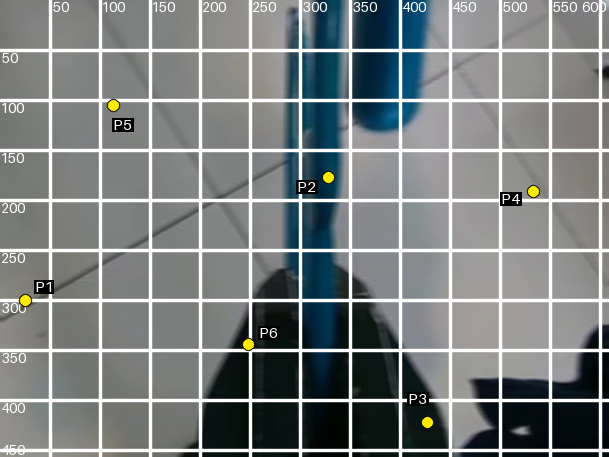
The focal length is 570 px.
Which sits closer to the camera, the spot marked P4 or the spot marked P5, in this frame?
The spot marked P5.
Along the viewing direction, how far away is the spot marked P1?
About 696 millimeters.
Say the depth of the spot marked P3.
About 70 millimeters.
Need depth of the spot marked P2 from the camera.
About 74 millimeters.
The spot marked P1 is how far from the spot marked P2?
About 720 millimeters.
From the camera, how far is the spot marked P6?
About 79 millimeters.
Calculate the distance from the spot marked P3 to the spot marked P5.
About 822 millimeters.
